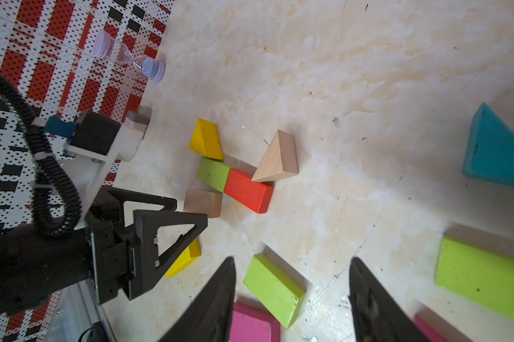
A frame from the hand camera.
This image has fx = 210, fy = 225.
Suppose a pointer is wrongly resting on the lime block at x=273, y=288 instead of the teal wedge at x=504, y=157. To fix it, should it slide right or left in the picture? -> right
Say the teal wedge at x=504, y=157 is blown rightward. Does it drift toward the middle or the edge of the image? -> the edge
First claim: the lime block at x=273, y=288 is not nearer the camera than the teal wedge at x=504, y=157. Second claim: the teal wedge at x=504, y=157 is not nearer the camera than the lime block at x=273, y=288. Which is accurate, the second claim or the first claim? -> the first claim
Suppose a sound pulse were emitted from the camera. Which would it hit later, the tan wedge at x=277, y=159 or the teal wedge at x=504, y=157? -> the tan wedge
